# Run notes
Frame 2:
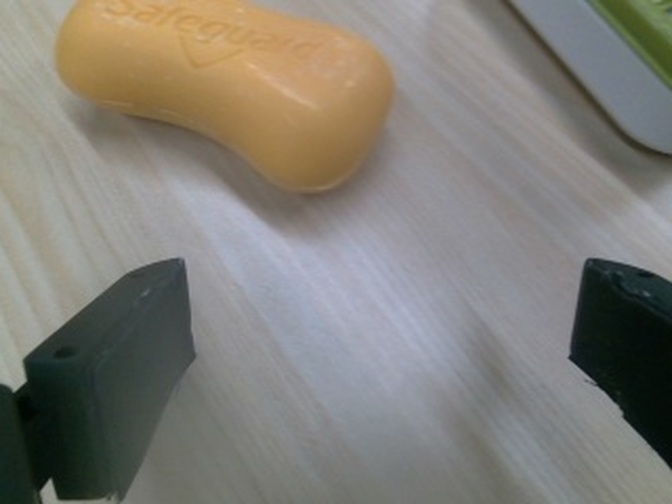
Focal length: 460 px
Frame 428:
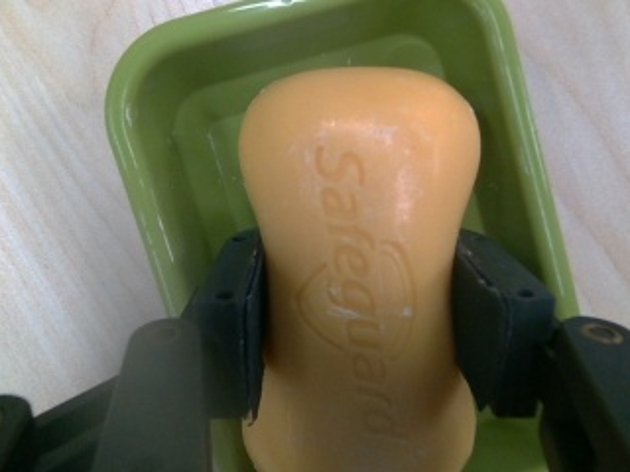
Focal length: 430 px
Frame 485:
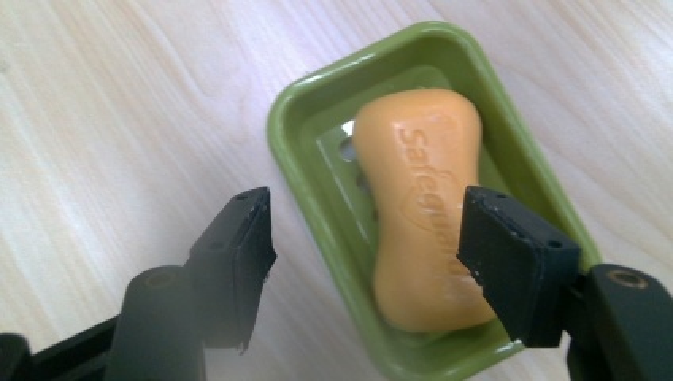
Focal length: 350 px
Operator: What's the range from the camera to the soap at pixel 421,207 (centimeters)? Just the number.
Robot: 12.4
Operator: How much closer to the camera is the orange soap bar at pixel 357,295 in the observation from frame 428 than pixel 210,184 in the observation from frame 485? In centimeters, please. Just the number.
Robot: 9.4
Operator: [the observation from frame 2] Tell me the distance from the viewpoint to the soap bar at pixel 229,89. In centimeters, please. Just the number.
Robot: 11.6
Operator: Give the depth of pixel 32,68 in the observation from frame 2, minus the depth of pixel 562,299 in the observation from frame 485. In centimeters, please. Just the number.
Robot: 8.1
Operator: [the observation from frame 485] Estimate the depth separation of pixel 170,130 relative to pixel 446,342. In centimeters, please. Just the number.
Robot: 4.1
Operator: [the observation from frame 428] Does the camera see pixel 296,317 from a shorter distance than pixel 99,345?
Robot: Yes
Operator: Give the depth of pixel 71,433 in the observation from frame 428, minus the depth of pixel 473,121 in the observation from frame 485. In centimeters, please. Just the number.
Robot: -7.2
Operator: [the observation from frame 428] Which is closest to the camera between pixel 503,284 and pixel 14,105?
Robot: pixel 503,284
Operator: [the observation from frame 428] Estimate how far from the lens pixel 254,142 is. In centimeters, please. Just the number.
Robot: 8.0
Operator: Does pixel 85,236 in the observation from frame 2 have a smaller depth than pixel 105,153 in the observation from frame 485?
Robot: Yes
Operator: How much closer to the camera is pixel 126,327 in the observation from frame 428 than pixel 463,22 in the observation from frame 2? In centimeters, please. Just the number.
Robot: 4.0
